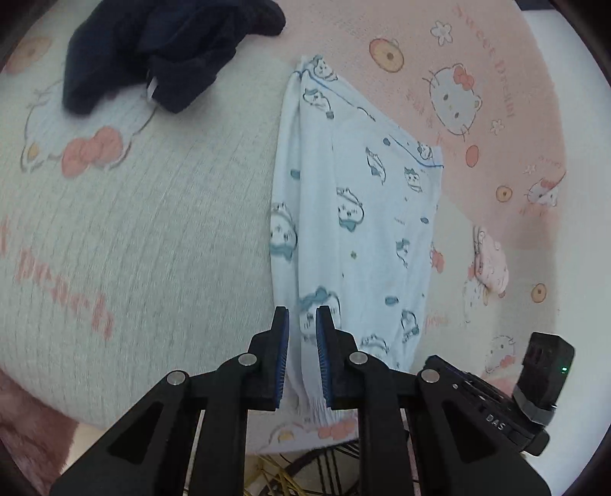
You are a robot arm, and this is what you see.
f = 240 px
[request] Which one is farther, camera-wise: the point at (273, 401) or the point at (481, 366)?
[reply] point at (481, 366)
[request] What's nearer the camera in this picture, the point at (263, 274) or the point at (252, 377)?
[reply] point at (252, 377)
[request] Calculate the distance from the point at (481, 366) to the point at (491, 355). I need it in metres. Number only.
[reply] 0.099
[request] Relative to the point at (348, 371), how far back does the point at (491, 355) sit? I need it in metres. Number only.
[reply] 0.404
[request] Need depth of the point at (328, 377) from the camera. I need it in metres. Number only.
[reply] 0.070
